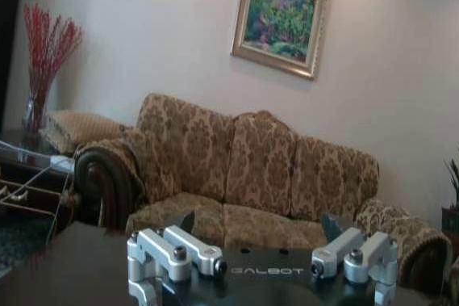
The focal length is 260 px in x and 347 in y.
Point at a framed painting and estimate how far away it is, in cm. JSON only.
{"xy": [279, 19], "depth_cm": 238.7}
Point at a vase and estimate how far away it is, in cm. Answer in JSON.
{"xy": [33, 117], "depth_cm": 197.0}
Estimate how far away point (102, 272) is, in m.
0.753
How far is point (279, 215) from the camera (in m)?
1.973
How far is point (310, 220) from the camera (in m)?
2.033
